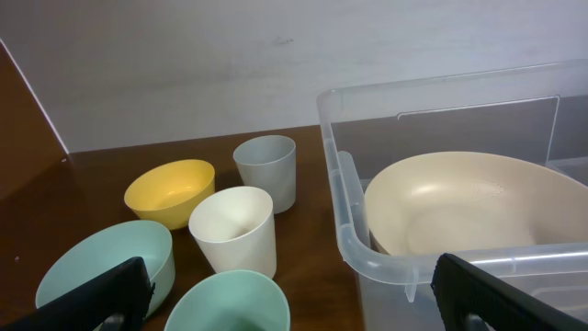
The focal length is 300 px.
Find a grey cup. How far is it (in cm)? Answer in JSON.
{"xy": [272, 177], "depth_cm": 34.8}
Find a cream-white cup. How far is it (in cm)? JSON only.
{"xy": [231, 219], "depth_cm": 30.9}
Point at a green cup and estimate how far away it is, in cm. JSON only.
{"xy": [235, 302], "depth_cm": 21.4}
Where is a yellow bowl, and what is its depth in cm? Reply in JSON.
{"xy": [163, 194], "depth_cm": 44.4}
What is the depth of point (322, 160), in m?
0.49
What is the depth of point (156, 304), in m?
0.27
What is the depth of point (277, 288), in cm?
18.7
